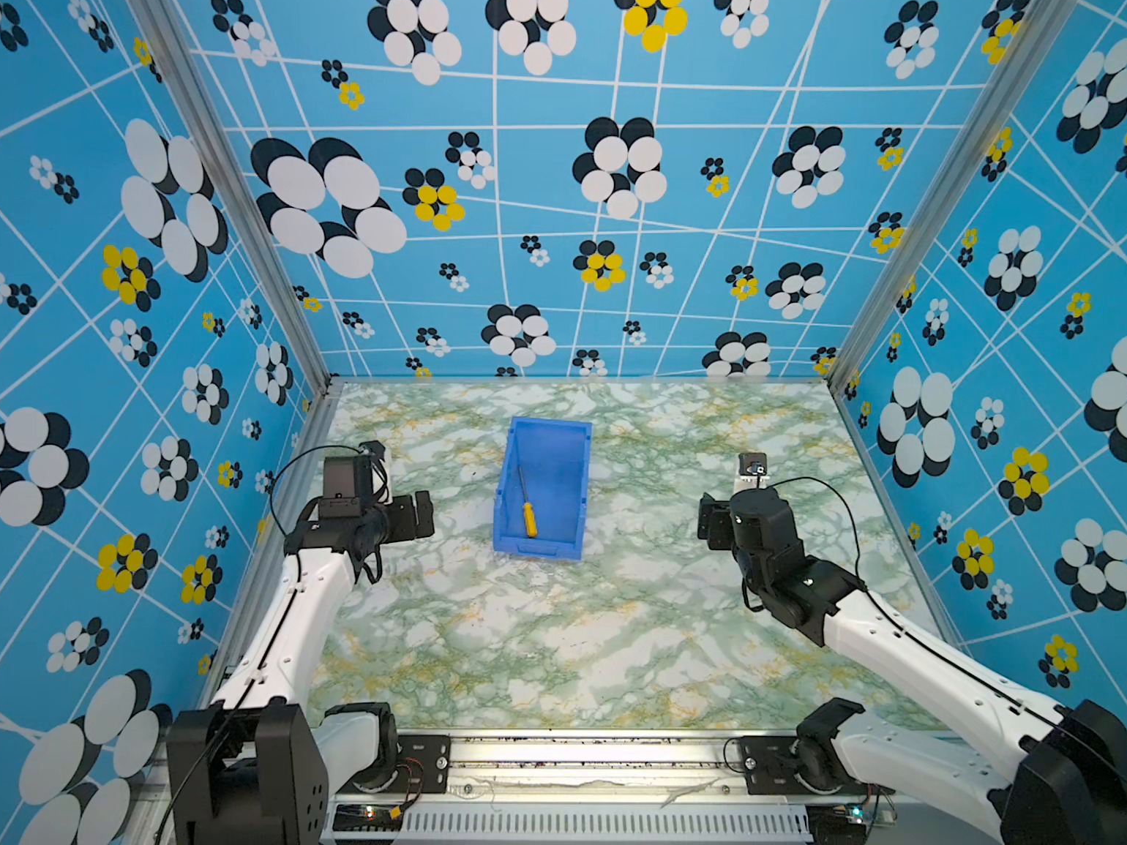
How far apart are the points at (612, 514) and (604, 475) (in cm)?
9.0
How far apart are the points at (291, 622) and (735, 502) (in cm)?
49.2
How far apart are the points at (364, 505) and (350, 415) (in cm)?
53.3
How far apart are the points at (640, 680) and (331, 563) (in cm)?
51.8
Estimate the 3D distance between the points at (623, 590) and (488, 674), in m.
0.258
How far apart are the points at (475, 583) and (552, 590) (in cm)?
13.2
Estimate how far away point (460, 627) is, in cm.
87.8
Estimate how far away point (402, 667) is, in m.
0.839
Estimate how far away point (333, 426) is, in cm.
115.1
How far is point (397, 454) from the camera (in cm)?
109.9
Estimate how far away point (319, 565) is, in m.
0.547
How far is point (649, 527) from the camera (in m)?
0.991
